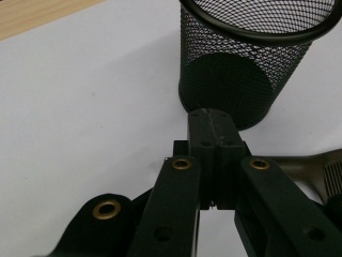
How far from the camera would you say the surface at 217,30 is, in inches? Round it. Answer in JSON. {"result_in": 4}
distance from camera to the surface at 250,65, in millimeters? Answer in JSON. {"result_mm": 121}
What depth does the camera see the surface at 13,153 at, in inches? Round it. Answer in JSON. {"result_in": 7}
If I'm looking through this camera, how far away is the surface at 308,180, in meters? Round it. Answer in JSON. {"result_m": 0.16}
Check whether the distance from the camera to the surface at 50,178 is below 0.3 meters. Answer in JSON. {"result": true}
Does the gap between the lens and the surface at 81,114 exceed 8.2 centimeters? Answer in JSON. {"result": true}
